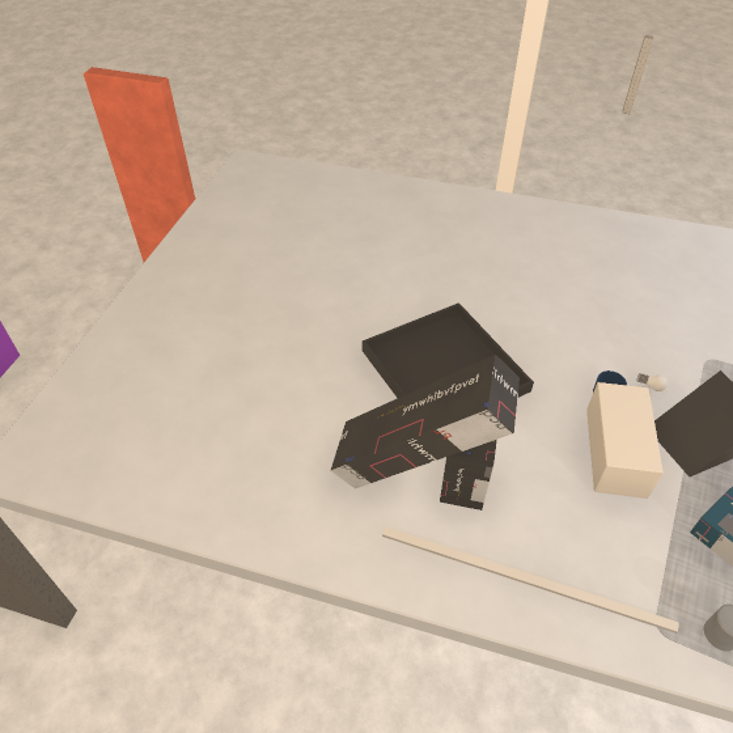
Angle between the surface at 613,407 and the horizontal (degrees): 0 deg
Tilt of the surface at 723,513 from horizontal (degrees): 0 deg
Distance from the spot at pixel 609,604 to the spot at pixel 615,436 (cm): 17.6 cm
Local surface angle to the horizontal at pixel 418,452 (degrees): 90 deg
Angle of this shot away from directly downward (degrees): 42 deg
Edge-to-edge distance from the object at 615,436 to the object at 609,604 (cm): 12.1 cm
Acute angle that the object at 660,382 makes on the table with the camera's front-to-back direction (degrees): 67 deg
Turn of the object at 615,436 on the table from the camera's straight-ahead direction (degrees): 9 deg
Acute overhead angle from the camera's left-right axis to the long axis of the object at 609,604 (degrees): 20 deg
